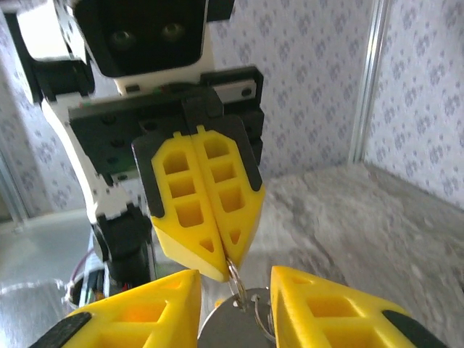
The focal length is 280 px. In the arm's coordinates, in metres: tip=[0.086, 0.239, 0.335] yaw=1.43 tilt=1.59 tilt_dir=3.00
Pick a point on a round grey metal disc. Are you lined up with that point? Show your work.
Round grey metal disc: at (235, 326)
Where the gripper would land, going straight down: (239, 337)
Error right in the picture ~ -0.002 m
Error up in the picture ~ 0.005 m
Picture right, in the arm's axes = (cos(yaw), sin(yaw)) = (cos(1.43), sin(1.43)) = (0.140, 0.990)
Picture up, in the arm's axes = (-sin(yaw), cos(yaw)) = (-0.990, 0.140)
Move = error right * picture right + error up * picture up = -0.002 * (0.140, 0.990) + 0.005 * (-0.990, 0.140) = (-0.005, -0.001) m
Goal = tip + move = (0.086, 0.239) + (-0.005, -0.001) = (0.081, 0.238) m
Length of the move = sqrt((-0.005)**2 + (-0.001)**2) = 0.005 m
Lined up (within 0.02 m)? 0.005 < 0.02, so yes
